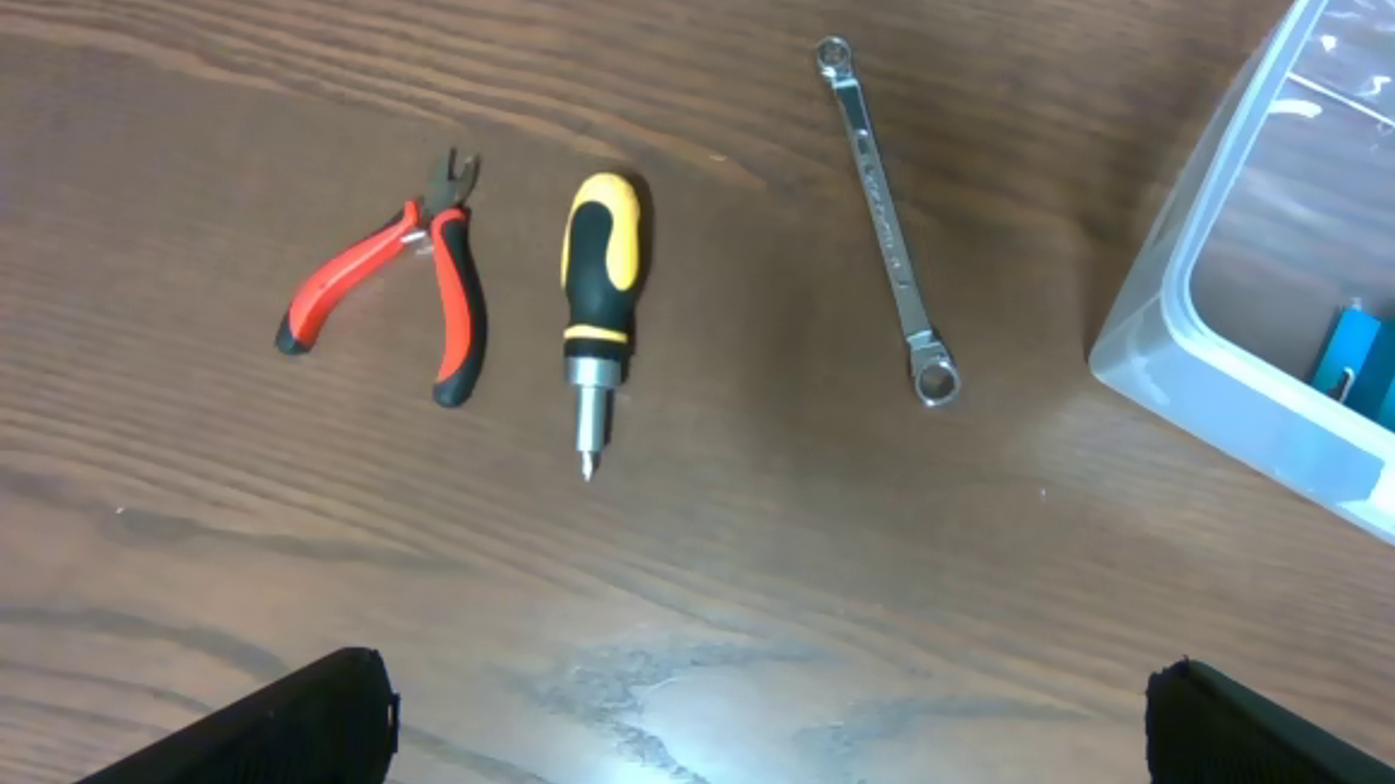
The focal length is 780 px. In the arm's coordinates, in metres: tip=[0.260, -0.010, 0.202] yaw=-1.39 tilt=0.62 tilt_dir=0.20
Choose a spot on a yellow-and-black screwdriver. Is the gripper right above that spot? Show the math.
Yellow-and-black screwdriver: at (600, 269)
Spot straight below the gripper: (773, 599)
Offset right in the image: about -0.069 m
Offset up in the image: about 0.124 m
Image right, in the arm's axes = (cos(yaw), sin(yaw)) = (cos(-1.39), sin(-1.39)) = (0.180, -0.984)
Image up, in the arm's axes = (-sin(yaw), cos(yaw)) = (0.984, 0.180)
Move = offset right * image right + offset up * image up = -0.069 * (0.180, -0.984) + 0.124 * (0.984, 0.180) = (0.110, 0.090) m
Target = tip + move = (0.260, -0.010) + (0.110, 0.090) = (0.370, 0.080) m
Length of the move = sqrt(0.110^2 + 0.090^2) = 0.142 m
Lined up (within 0.02 m)? 0.142 >= 0.02, so no
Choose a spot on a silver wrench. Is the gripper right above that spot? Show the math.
Silver wrench: at (935, 375)
Spot straight below the gripper: (773, 599)
Offset right in the image: about 0.064 m
Offset up in the image: about 0.089 m
Image right, in the arm's axes = (cos(yaw), sin(yaw)) = (cos(-1.39), sin(-1.39)) = (0.180, -0.984)
Image up, in the arm's axes = (-sin(yaw), cos(yaw)) = (0.984, 0.180)
Move = offset right * image right + offset up * image up = 0.064 * (0.180, -0.984) + 0.089 * (0.984, 0.180) = (0.099, -0.047) m
Target = tip + move = (0.260, -0.010) + (0.099, -0.047) = (0.359, -0.057) m
Length of the move = sqrt(0.099^2 + (-0.047)^2) = 0.110 m
Lined up (within 0.02 m)? 0.110 >= 0.02, so no
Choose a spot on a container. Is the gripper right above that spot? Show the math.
Container: at (1350, 204)
Spot straight below the gripper: (773, 599)
Offset right in the image: about 0.238 m
Offset up in the image: about 0.163 m
Image right, in the arm's axes = (cos(yaw), sin(yaw)) = (cos(-1.39), sin(-1.39)) = (0.180, -0.984)
Image up, in the arm's axes = (-sin(yaw), cos(yaw)) = (0.984, 0.180)
Move = offset right * image right + offset up * image up = 0.238 * (0.180, -0.984) + 0.163 * (0.984, 0.180) = (0.203, -0.205) m
Target = tip + move = (0.260, -0.010) + (0.203, -0.205) = (0.463, -0.215) m
Length of the move = sqrt(0.203^2 + (-0.205)^2) = 0.289 m
Lined up (within 0.02 m)? 0.289 >= 0.02, so no
